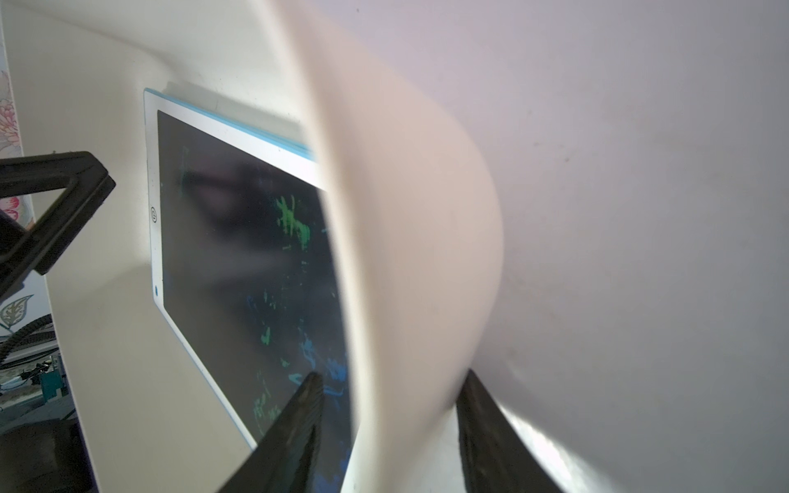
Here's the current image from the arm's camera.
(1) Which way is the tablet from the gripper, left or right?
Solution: Left, no doubt.
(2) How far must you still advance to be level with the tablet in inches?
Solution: 2.8 inches forward.
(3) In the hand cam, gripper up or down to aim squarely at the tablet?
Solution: Up from the camera's view.
